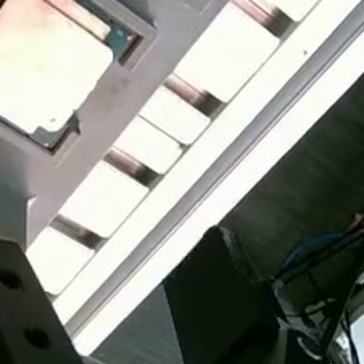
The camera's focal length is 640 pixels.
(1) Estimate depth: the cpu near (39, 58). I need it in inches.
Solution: About 8.7 in from the camera.
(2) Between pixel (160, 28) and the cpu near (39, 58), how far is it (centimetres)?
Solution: That's roughly 4.7 cm.
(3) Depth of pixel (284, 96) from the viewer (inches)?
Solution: I'd estimate 10.8 in.
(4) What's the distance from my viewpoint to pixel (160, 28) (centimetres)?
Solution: It's roughly 24.1 cm from the lens.
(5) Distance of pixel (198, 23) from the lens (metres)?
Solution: Somewhere near 0.243 m.
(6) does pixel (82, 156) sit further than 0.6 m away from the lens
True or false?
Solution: False
